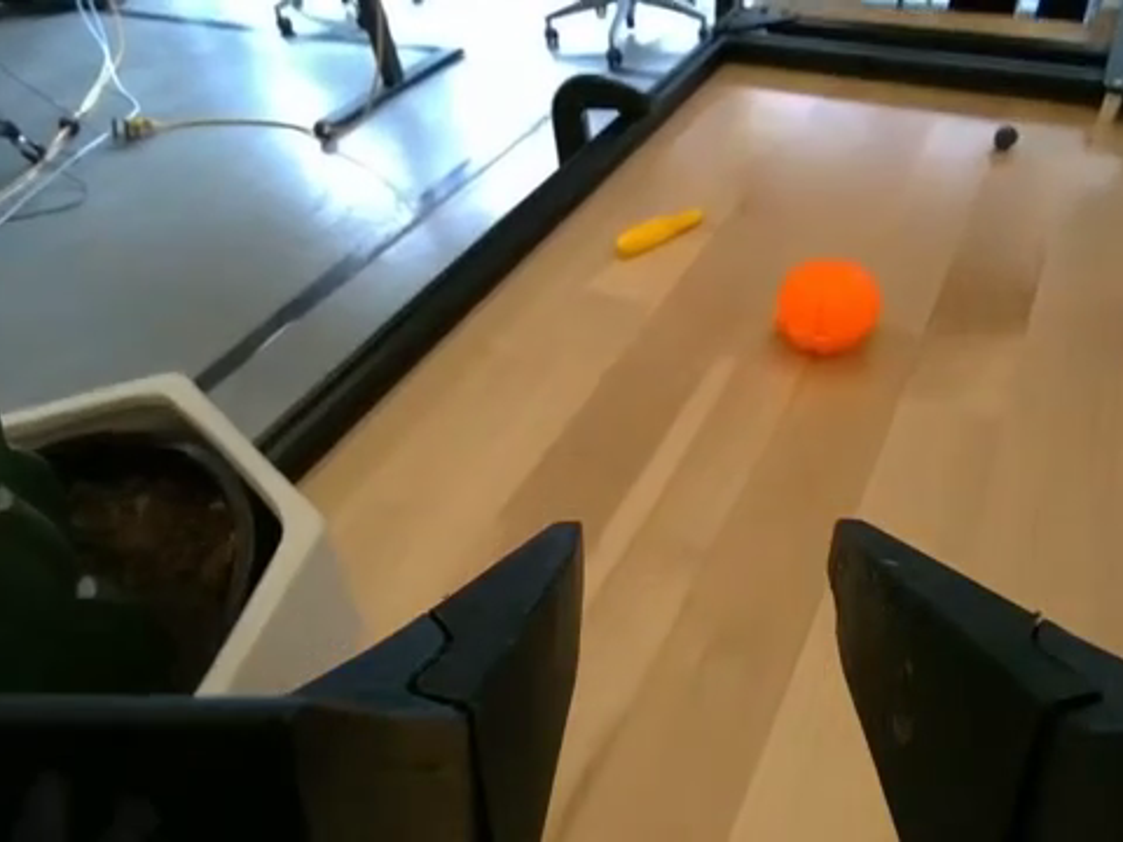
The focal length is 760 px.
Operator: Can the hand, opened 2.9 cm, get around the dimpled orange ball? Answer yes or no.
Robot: No.
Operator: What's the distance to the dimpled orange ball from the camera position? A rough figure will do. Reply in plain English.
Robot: About 38 cm from the camera.
